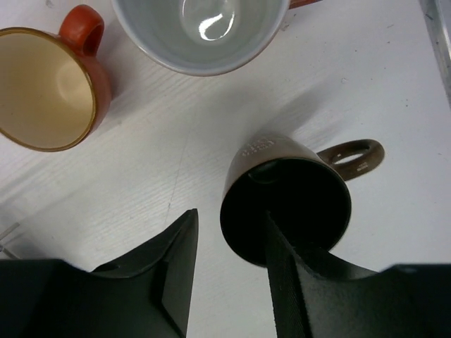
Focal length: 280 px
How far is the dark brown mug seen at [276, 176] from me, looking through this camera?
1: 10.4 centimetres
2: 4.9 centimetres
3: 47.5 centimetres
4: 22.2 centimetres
4
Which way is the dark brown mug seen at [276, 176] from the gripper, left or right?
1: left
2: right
2
